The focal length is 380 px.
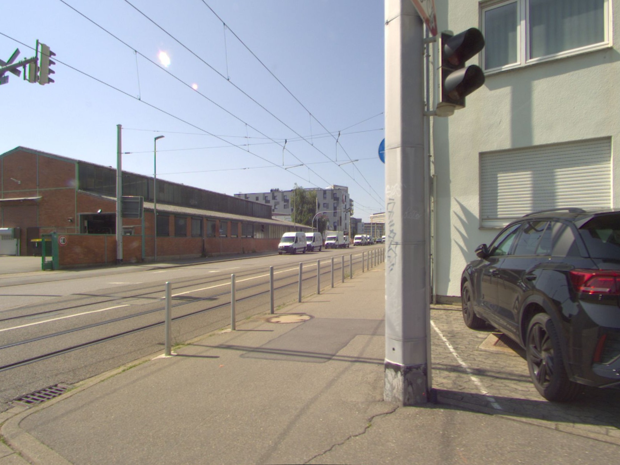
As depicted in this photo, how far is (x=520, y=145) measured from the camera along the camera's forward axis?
22.6 ft

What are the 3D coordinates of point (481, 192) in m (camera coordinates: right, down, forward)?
(3.29, -0.73, 7.31)

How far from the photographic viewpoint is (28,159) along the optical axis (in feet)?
105

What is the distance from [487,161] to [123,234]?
2465 centimetres

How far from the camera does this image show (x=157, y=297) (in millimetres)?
10146

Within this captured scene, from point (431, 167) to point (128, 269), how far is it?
23.0m

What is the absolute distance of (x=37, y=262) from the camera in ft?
79.2

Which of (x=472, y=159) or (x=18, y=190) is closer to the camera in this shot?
(x=472, y=159)

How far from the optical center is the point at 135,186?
36317 millimetres

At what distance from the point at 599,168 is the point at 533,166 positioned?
3.13 feet

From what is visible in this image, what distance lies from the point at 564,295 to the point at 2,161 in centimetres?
4180

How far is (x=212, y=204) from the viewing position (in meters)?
49.0

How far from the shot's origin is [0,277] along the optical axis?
1728 cm

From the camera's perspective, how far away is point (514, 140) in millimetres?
6943

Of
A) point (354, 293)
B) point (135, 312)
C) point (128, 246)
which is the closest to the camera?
point (135, 312)

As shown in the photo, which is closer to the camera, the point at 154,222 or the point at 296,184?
the point at 154,222

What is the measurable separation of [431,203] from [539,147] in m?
4.91

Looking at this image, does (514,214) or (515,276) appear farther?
(514,214)

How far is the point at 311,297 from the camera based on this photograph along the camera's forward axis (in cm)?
978

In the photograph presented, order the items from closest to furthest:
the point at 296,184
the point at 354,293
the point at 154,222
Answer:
the point at 354,293, the point at 154,222, the point at 296,184

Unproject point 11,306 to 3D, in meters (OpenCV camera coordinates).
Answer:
(-7.18, 1.71, 9.10)

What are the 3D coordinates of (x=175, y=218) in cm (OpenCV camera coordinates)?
(-1139, -110, 3214)

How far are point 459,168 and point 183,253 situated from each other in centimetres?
2932
